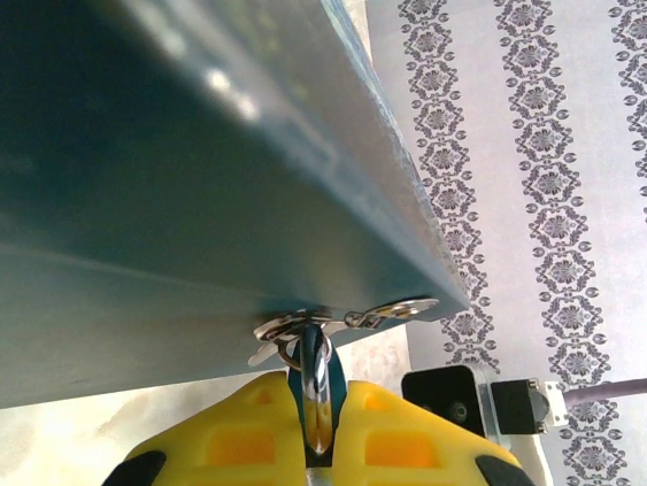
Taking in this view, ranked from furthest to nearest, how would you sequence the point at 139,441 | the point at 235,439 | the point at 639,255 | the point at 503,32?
the point at 503,32, the point at 639,255, the point at 139,441, the point at 235,439

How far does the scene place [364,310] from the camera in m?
0.094

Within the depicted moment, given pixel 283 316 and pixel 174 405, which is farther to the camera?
pixel 174 405

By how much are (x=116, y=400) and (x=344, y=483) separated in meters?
0.105

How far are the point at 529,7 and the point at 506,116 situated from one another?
155 millimetres

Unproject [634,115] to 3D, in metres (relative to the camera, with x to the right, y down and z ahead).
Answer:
(0.399, -0.164, 0.578)

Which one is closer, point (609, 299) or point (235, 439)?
point (235, 439)

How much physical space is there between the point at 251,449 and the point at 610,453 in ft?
2.189

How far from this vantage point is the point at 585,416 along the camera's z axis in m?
0.583

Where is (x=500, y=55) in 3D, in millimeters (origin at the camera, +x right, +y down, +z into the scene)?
(250, -265, 637)

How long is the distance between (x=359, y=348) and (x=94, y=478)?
0.273 metres

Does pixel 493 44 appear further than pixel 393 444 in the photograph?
Yes

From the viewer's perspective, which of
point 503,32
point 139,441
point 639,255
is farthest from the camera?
point 503,32

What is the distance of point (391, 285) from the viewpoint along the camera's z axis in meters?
0.082

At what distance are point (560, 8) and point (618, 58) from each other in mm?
103

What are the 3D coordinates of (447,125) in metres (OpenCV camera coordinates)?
(0.180, -0.170, 0.657)

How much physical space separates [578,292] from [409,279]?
604 mm

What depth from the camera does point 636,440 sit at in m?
0.565

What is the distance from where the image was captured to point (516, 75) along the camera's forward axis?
0.629 metres

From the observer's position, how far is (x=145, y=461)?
62 millimetres

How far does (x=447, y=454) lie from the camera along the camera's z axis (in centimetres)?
6.5

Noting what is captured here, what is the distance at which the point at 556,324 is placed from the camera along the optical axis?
59.9 centimetres

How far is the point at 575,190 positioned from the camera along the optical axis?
599 millimetres
